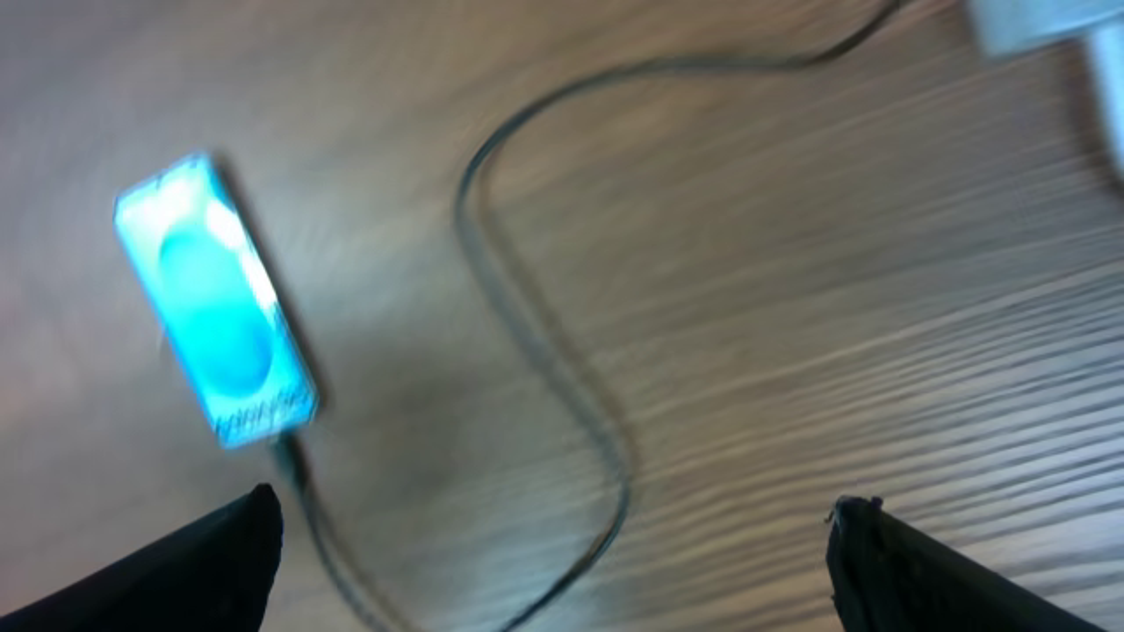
Question: How long is the phone at (178, 218), measured along its longest visible side in inches? Just the number.
Answer: 5.9

Question: I'd like the distance from the camera to the phone at (178, 218). [inches] Just the number.
Answer: 11.6

